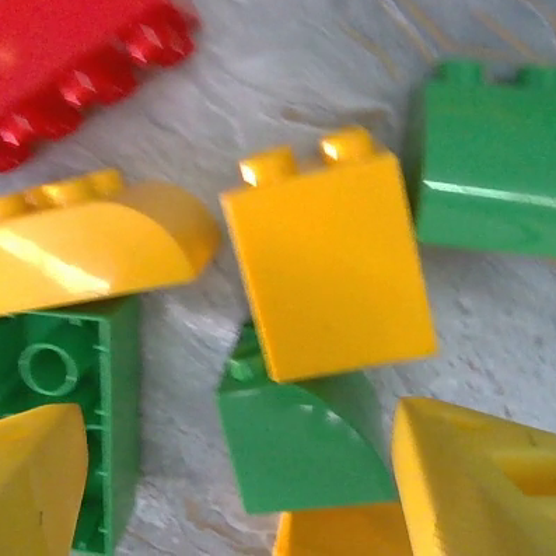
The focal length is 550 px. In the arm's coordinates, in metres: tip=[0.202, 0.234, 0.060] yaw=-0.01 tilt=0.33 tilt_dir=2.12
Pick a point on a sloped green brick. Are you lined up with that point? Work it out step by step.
Sloped green brick: pixel (303, 446)
Spot straight below the gripper: (253, 388)
Offset right in the image ≈ 0.010 m
Offset up in the image ≈ -0.012 m
Image right, in the arm's axes = (cos(yaw), sin(yaw)) = (cos(-0.01), sin(-0.01)) = (1.000, -0.010)
Image up, in the arm's axes = (-sin(yaw), cos(yaw)) = (0.010, 1.000)
Move = offset right × image right + offset up × image up = 0.010 × (1.000, -0.010) + (-0.012) × (0.010, 1.000) = (0.010, -0.012) m
Target = tip + move = (0.202, 0.234) + (0.010, -0.012) = (0.212, 0.222) m
Distance to move = √(0.010² + (-0.012)²) = 0.016 m
Lined up (within 0.02 m)? 0.016 < 0.02, so yes
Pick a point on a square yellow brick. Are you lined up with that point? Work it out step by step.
Square yellow brick: pixel (328, 262)
Spot straight below the gripper: (253, 388)
Offset right in the image ≈ 0.015 m
Offset up in the image ≈ 0.026 m
Image right, in the arm's axes = (cos(yaw), sin(yaw)) = (cos(-0.01), sin(-0.01)) = (1.000, -0.010)
Image up, in the arm's axes = (-sin(yaw), cos(yaw)) = (0.010, 1.000)
Move = offset right × image right + offset up × image up = 0.015 × (1.000, -0.010) + 0.026 × (0.010, 1.000) = (0.015, 0.026) m
Target = tip + move = (0.202, 0.234) + (0.015, 0.026) = (0.217, 0.260) m
Distance to move = √(0.015² + 0.026²) = 0.030 m
Lined up (within 0.02 m)? 0.030 ≥ 0.02, so no
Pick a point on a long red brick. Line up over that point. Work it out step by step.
Long red brick: pixel (31, 45)
Spot straight below the gripper: (253, 388)
Offset right in the image ≈ -0.040 m
Offset up in the image ≈ 0.067 m
Image right, in the arm's axes = (cos(yaw), sin(yaw)) = (cos(-0.01), sin(-0.01)) = (1.000, -0.010)
Image up, in the arm's axes = (-sin(yaw), cos(yaw)) = (0.010, 1.000)
Move = offset right × image right + offset up × image up = -0.040 × (1.000, -0.010) + 0.067 × (0.010, 1.000) = (-0.039, 0.067) m
Target = tip + move = (0.202, 0.234) + (-0.039, 0.067) = (0.163, 0.301) m
Distance to move = √((-0.039)² + 0.067²) = 0.078 m
Already lined up (within 0.02 m)? 0.078 ≥ 0.02, so no
